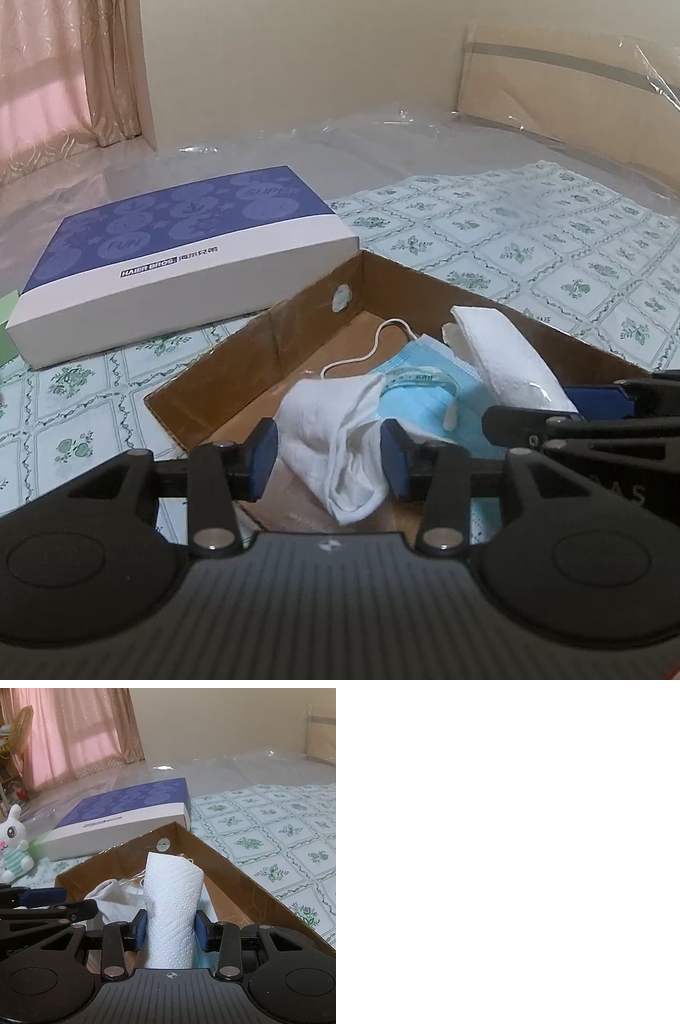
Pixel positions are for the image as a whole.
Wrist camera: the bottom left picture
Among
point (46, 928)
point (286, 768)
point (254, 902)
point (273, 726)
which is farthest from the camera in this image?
point (273, 726)

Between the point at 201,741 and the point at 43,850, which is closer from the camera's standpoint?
the point at 43,850

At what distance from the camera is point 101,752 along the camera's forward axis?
1668 mm

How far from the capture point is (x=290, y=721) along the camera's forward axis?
0.962 m

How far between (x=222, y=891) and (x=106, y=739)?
191.6 centimetres

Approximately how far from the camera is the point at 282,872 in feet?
0.846

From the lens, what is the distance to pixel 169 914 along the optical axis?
12.2cm

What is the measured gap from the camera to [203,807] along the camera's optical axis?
491 mm

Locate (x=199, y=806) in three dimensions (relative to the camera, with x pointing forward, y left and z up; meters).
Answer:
(0.499, -0.081, 0.130)

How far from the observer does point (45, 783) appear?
1.723 m

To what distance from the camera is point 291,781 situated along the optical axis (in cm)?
58.5

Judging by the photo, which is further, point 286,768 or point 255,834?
point 286,768

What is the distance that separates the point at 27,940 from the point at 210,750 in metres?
1.282

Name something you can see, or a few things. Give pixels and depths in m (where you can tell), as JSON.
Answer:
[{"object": "white plush bunny", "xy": [12, 845], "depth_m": 0.388}, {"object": "folded white paper towel", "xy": [172, 895], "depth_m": 0.132}, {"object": "crumpled white cloth", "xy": [111, 900]}, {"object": "open brown cardboard box", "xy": [240, 880], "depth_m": 0.203}, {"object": "flat purple-and-white box", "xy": [124, 816], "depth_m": 0.399}]

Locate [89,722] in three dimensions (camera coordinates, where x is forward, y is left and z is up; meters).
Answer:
(1.472, 0.762, 1.299)

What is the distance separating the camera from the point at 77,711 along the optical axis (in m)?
1.379

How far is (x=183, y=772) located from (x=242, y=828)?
0.587 meters

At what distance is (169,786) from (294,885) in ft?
1.294
